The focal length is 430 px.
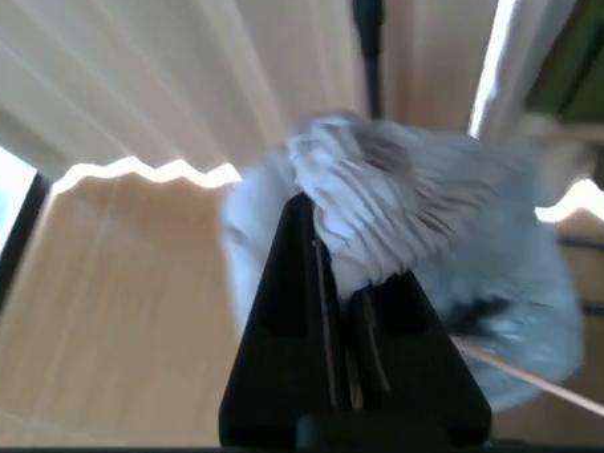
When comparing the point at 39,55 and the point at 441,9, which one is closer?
the point at 441,9

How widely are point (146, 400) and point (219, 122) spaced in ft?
2.693

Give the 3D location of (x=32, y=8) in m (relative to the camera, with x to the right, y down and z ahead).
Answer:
(-0.485, -0.391, 0.761)

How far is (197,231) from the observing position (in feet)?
4.459

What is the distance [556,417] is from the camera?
0.966 meters

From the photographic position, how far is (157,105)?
1.016 meters

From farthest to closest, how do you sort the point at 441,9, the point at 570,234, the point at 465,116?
1. the point at 570,234
2. the point at 465,116
3. the point at 441,9

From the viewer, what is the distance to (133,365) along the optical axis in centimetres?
129.2

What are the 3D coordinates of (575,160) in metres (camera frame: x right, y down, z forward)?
(0.572, -0.140, 0.919)

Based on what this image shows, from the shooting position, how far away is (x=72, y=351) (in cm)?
135.3

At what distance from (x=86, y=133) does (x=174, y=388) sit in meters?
0.771

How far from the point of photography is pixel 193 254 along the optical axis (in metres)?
1.339

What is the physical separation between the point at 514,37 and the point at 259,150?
72.0cm

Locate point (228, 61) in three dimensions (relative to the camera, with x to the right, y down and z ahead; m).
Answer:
(-0.152, -0.337, 0.881)

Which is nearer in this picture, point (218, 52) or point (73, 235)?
point (218, 52)

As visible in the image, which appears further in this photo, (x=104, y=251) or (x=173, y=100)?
(x=104, y=251)

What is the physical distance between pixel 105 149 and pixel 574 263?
1.325 meters

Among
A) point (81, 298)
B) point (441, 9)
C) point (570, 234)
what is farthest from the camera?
point (81, 298)

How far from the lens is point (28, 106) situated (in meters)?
1.119

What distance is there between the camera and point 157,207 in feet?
4.665

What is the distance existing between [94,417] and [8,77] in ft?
3.146

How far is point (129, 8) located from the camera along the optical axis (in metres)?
0.728

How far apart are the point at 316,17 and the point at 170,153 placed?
2.261 ft
